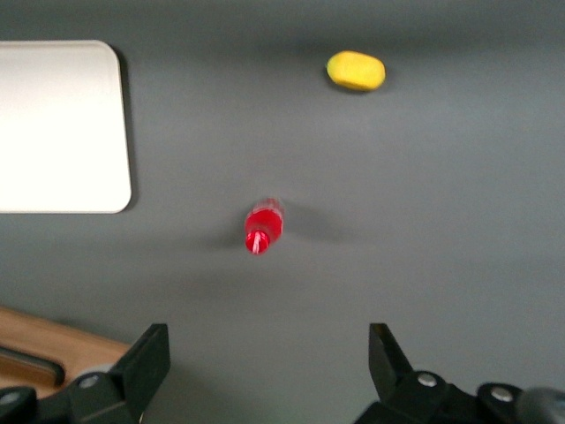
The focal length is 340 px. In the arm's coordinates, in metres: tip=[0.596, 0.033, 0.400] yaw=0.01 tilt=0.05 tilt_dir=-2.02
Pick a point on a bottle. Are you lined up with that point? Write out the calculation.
Bottle: pixel (263, 221)
Going straight down, the gripper lands at: (288, 200)
Gap right in the image ≈ -0.027 m
Gap up in the image ≈ -0.005 m
Image right, in the arm's axes = (cos(yaw), sin(yaw)) = (cos(0.01), sin(0.01)) = (1.000, 0.010)
Image up, in the arm's axes = (-sin(yaw), cos(yaw)) = (-0.010, 1.000)
Move = gap right × image right + gap up × image up = -0.027 × (1.000, 0.010) + (-0.005) × (-0.010, 1.000) = (-0.027, -0.005) m
New position = tip + move = (0.596, 0.033) + (-0.027, -0.005) = (0.569, 0.028) m
Distance to move = √((-0.027)² + (-0.005)²) = 0.027 m
Lined up (within 0.02 m)? 0.027 ≥ 0.02, so no
